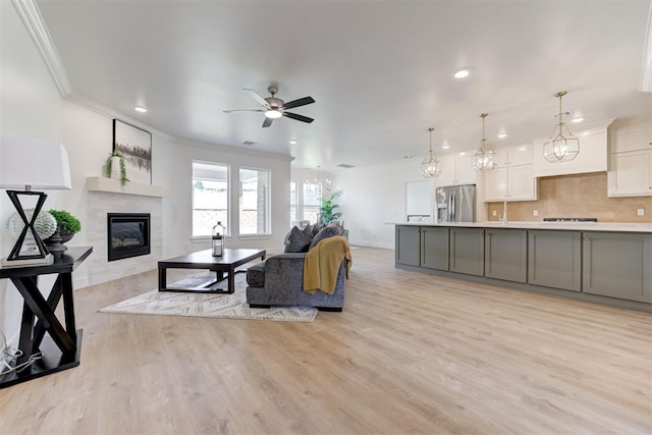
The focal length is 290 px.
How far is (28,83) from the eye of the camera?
261cm

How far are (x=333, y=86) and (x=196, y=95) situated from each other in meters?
1.90

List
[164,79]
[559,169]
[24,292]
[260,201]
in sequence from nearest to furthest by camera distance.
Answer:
[24,292], [164,79], [559,169], [260,201]

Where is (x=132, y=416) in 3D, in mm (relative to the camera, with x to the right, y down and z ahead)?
(-1037, 1067, 1535)

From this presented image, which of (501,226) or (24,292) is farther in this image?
(501,226)

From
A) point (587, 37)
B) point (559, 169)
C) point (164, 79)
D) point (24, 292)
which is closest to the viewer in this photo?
point (24, 292)

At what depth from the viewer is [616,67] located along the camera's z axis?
309cm

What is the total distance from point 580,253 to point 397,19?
3643 millimetres

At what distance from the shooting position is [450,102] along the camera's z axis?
4105 mm

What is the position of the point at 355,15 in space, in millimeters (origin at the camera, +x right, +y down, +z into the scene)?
(235, -1636, 2318)

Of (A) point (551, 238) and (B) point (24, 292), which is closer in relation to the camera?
(B) point (24, 292)

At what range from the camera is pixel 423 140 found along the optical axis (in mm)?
6199

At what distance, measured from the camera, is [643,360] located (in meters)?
2.17

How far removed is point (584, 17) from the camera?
2.33m

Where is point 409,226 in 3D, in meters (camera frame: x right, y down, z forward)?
(1.64, 0.18, 5.63)

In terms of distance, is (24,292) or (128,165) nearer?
(24,292)

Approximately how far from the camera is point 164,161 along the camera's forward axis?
19.3ft

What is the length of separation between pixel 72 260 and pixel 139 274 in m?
3.32

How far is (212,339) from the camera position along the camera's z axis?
2488 mm

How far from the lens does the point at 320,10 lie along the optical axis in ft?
7.43

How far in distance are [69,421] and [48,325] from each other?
3.04 feet

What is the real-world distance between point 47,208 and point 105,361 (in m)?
2.26

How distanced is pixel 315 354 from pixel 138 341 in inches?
60.7
